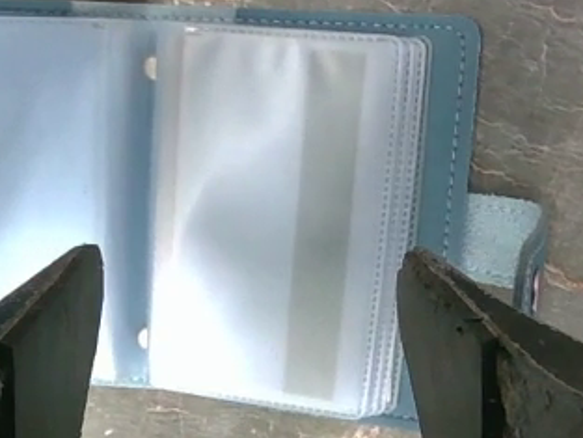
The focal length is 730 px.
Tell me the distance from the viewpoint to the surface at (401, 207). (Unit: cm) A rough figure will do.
18 centimetres
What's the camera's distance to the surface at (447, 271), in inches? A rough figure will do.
5 inches
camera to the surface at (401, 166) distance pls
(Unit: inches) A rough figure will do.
7 inches
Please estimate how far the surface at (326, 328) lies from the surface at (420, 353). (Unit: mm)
55 millimetres
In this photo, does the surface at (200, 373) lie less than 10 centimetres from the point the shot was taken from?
no
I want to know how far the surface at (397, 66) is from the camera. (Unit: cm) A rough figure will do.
17 centimetres
